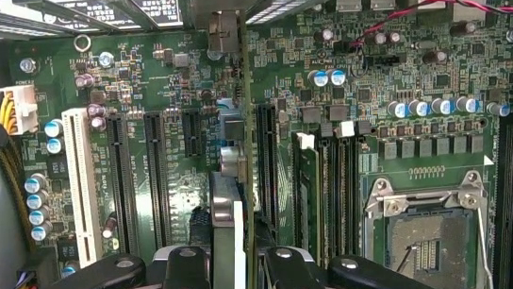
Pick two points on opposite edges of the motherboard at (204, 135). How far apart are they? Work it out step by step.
Real span ≈ 26.7 cm
Edges: (38, 122), (498, 159)
Span in pixels = √((498 − 38)² + (159 − 122)²) = 461 px
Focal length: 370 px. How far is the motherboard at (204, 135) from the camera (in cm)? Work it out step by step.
Distance from the camera = focal length × real span ÷ span in pixels = 370 × 26.7 ÷ 461 = 21.4 cm
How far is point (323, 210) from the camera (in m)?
0.215
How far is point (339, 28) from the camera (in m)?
0.202
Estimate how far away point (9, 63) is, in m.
0.197
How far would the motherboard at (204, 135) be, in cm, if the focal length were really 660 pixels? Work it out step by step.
Distance from the camera = focal length × real span ÷ span in pixels = 660 × 26.7 ÷ 461 = 38.2 cm
